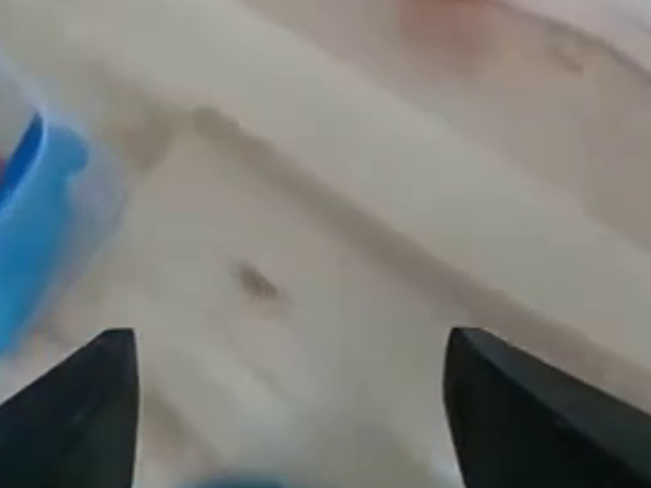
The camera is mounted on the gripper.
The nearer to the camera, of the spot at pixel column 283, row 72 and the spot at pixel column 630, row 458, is the spot at pixel column 630, row 458.
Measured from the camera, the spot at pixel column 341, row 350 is 11.9 in away.
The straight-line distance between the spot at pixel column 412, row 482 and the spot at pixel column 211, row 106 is 6.7 in.
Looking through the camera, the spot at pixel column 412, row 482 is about 11.4 in away.
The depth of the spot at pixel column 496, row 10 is 12.3 in.
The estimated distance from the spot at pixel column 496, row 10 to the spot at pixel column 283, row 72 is 3.4 in.
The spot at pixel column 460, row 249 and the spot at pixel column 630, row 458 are 9.0 in apart.
